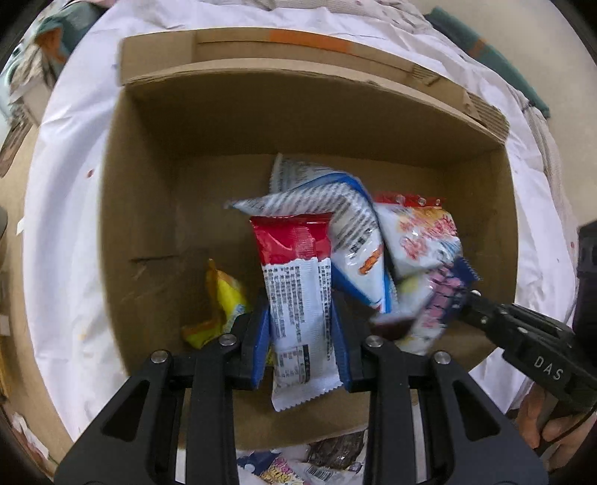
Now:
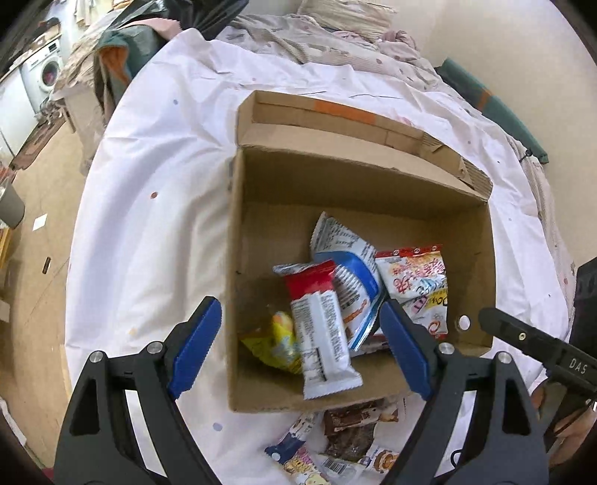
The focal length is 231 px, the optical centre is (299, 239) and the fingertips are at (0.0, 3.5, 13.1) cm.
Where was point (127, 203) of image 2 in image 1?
[65, 189]
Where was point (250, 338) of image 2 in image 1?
[197, 333]
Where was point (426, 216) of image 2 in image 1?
[426, 161]
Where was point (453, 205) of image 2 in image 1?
[460, 148]
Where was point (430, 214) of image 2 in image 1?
[431, 158]
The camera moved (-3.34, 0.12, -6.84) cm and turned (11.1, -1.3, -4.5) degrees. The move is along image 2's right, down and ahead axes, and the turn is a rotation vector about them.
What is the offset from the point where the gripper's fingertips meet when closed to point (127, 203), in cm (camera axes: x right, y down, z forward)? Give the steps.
In image 1: (65, 189)
Lens distortion: too large to triangulate
Estimated depth ≈ 23.3 cm
Right of the camera ≈ -22.2 cm
Down from the camera ≈ -4.7 cm
Offset = (right, down, depth) - fingertips = (-22.2, -4.7, 23.3) - (0.0, 3.5, 13.1) = (-22.2, -8.2, 10.2) cm
Between the fingers? no
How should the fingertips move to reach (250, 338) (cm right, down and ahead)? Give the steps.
In image 1: (197, 333)
Lens distortion: too large to triangulate
Estimated depth ≈ 20.2 cm
Right of the camera ≈ -4.7 cm
Down from the camera ≈ 9.4 cm
Offset = (right, down, depth) - fingertips = (-4.7, 9.4, 20.2) - (0.0, 3.5, 13.1) = (-4.7, 5.9, 7.1) cm
Between the fingers? no
